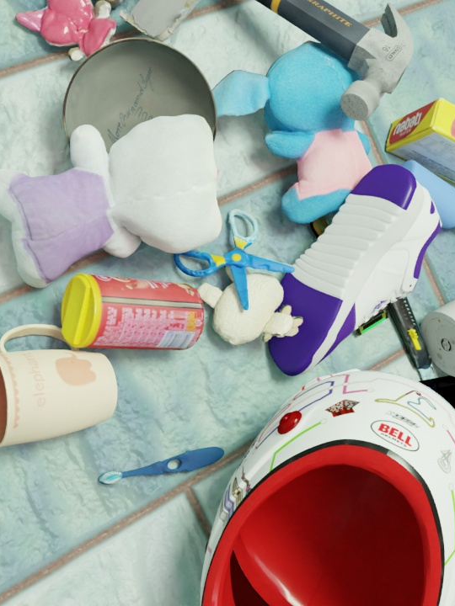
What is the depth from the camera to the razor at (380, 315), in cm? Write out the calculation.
Edge pixels: (325, 216), (372, 326)
Real size across the line of sight ~ 13.5 cm
Size in the image = sqrt((372 - 325)**2 + (326 - 216)**2) = 120 px
Focal length ~ 770 px
Depth = focal length * real size / size in the image = 770 * 13.5 / 120 = 86.6 cm
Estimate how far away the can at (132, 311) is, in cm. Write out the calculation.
Edge pixels: (60, 310), (204, 313)
Real size across the line of sight ~ 13.5 cm
Size in the image = sqrt((204 - 60)**2 + (313 - 310)**2) = 144 px
Depth = focal length * real size / size in the image = 770 * 13.5 / 144 = 72.2 cm
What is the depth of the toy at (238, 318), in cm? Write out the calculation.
Edge pixels: (218, 335), (302, 318)
Real size across the line of sight ~ 8.9 cm
Size in the image = sqrt((302 - 218)**2 + (335 - 318)**2) = 86 px
Depth = focal length * real size / size in the image = 770 * 8.9 / 86 = 79.7 cm
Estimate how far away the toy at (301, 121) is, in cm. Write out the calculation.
Edge pixels: (234, 70), (331, 213)
Real size across the line of sight ~ 18.5 cm
Size in the image = sqrt((331 - 234)**2 + (213 - 70)**2) = 173 px
Depth = focal length * real size / size in the image = 770 * 18.5 / 173 = 82.3 cm
